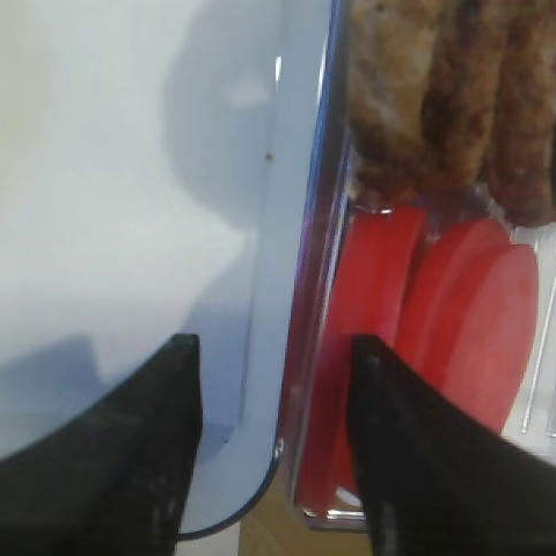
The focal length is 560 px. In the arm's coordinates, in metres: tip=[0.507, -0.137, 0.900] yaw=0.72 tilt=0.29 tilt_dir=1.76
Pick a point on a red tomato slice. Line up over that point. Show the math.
Red tomato slice: pixel (382, 242)
Spot straight below the gripper: (245, 309)
Error right in the picture ≈ 0.029 m
Error up in the picture ≈ 0.027 m
Picture right, in the arm's axes = (cos(yaw), sin(yaw)) = (cos(0.72), sin(0.72)) = (0.752, 0.659)
Picture up, in the arm's axes = (-sin(yaw), cos(yaw)) = (-0.659, 0.752)
Move = error right · picture right + error up · picture up = 0.029 · (0.752, 0.659) + 0.027 · (-0.659, 0.752) = (0.004, 0.039) m
Goal = tip + move = (0.507, -0.137) + (0.004, 0.039) = (0.511, -0.098) m
Length of the move = √(0.004² + 0.039²) = 0.039 m
Lined up already (within 0.02 m)? 0.039 ≥ 0.02, so no
